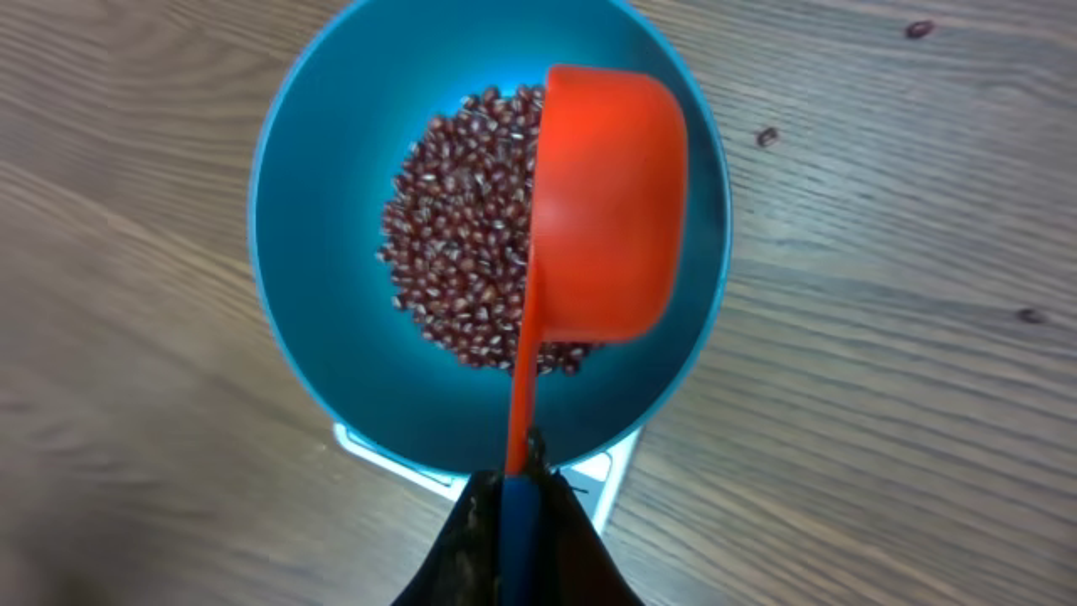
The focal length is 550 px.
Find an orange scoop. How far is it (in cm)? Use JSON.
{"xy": [611, 157], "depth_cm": 10.0}
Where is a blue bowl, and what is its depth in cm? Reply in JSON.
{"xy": [406, 53], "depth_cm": 20.3}
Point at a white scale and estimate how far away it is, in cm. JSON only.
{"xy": [596, 473], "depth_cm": 25.6}
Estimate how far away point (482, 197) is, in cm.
22.7
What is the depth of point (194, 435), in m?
0.350
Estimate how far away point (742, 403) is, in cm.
25.5
